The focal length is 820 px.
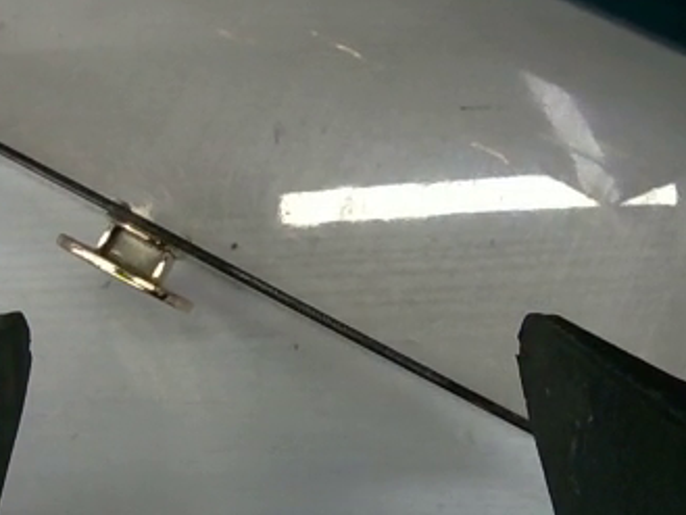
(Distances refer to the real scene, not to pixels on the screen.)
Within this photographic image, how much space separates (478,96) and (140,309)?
4.97 inches

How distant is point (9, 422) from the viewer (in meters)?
0.138

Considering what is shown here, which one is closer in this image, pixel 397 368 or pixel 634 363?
pixel 634 363

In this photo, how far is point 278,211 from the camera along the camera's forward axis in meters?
0.257

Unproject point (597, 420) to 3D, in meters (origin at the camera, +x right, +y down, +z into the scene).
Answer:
(0.035, 0.022, 0.117)

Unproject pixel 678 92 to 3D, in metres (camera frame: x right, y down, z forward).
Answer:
(0.106, -0.053, 0.266)

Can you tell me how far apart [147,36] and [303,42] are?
2.05 inches

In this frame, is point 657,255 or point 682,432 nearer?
point 682,432

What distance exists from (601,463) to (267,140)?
17.0 centimetres

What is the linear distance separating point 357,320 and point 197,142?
0.076 metres

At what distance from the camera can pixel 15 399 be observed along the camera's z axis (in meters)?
0.140

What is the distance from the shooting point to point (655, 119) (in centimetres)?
26.4

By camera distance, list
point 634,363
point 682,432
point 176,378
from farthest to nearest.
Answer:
point 176,378
point 634,363
point 682,432

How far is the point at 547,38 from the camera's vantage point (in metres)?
0.268

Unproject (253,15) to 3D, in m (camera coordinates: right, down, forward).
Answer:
(-0.030, -0.080, 0.267)

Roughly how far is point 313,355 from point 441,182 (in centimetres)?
6.7

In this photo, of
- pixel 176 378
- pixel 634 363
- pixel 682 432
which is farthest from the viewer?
pixel 176 378

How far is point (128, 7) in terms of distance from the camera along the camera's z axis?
0.266 metres

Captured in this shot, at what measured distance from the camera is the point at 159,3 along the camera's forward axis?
267 mm

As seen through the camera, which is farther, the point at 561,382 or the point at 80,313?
the point at 80,313

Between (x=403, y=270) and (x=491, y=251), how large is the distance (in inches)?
1.09

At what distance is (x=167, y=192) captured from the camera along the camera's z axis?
0.844ft

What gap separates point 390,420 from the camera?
0.816ft
